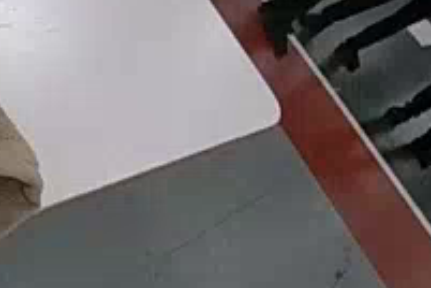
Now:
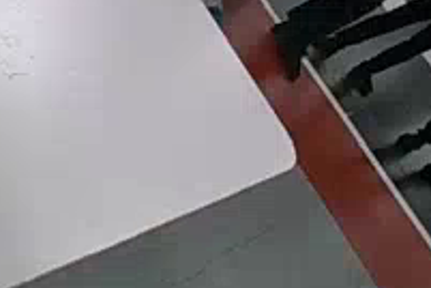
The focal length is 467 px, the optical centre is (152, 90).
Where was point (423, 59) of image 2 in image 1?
[408, 33]
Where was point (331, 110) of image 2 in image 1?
[319, 86]
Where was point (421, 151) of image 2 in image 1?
[409, 124]
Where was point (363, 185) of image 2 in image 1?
[351, 158]
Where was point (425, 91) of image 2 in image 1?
[411, 65]
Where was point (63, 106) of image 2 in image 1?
[47, 59]
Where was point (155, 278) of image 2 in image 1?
[148, 250]
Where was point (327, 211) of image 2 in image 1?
[316, 183]
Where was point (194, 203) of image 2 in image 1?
[178, 151]
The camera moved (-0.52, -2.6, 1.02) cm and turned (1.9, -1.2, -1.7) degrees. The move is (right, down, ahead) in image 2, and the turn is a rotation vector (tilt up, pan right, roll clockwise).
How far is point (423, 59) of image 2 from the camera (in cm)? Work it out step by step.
Same point in image 1: (408, 33)
Lens distortion: small
Without the rotation = (408, 33) rotated by (-1.9, 1.2, 1.7) degrees = (421, 56)
Shift in y = 56 - 59 = -3 px, too small to triangulate
Estimated depth ~ 553.1 cm
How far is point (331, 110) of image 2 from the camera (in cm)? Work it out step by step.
Same point in image 1: (319, 86)
Lens distortion: small
Without the rotation = (319, 86) rotated by (-1.9, 1.2, 1.7) degrees = (330, 107)
Shift in y = 107 - 110 = -3 px, too small to triangulate
Estimated depth ~ 288.2 cm
